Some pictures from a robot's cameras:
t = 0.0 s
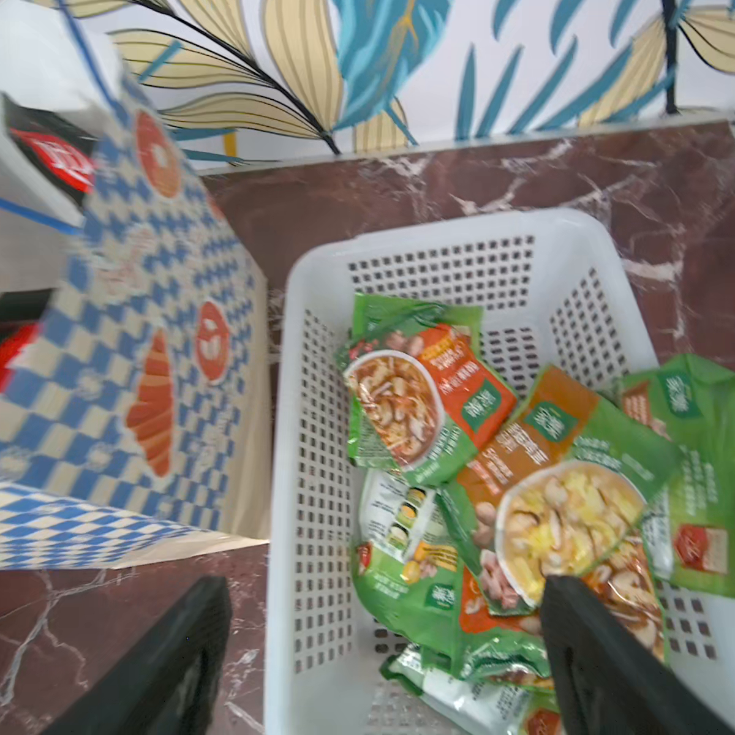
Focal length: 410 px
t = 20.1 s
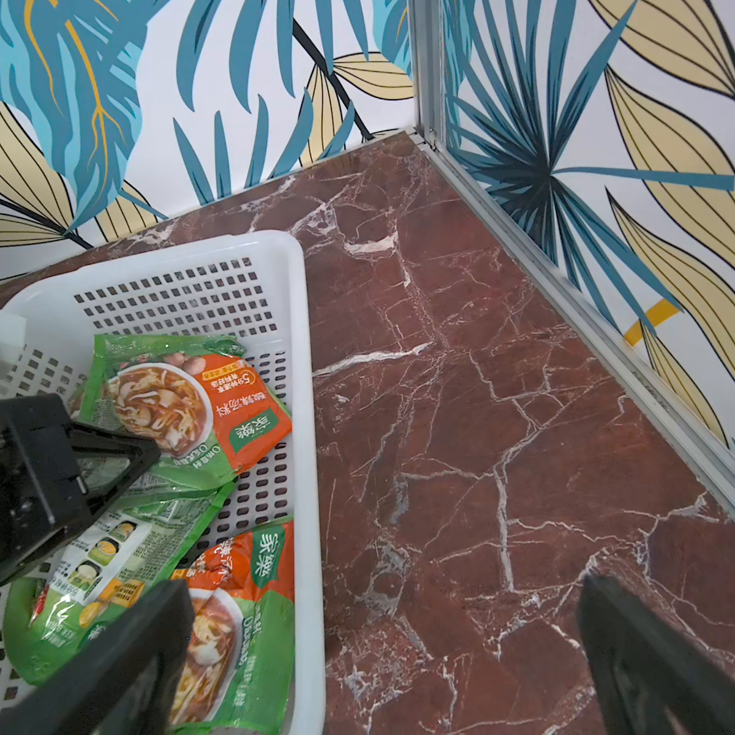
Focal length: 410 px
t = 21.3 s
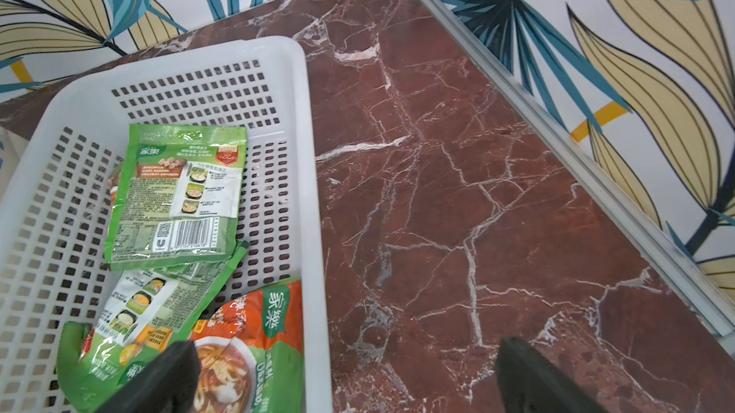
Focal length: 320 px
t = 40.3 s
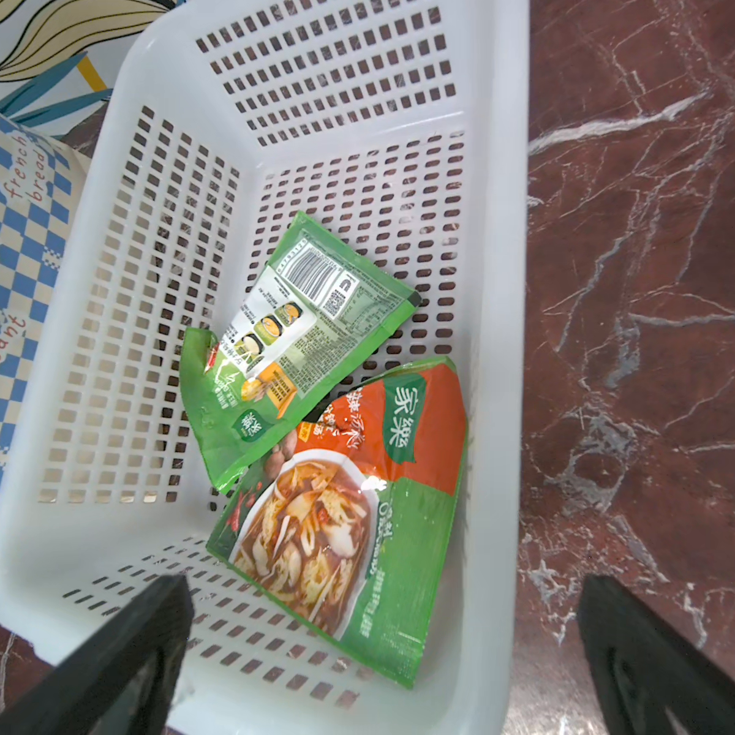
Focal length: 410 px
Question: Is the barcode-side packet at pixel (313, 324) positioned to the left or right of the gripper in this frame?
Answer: left

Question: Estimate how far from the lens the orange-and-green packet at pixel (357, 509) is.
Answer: around 195 mm

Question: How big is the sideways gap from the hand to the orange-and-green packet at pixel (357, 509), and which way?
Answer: 13 mm to the left

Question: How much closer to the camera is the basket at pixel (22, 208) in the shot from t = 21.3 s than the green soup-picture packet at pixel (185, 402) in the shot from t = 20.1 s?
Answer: 91 mm

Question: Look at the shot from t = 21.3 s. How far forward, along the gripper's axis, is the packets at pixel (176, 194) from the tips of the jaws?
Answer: around 230 mm

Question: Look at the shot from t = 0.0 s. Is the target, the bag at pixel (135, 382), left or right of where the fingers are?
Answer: left

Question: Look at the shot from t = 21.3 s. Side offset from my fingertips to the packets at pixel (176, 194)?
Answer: 182 mm to the left

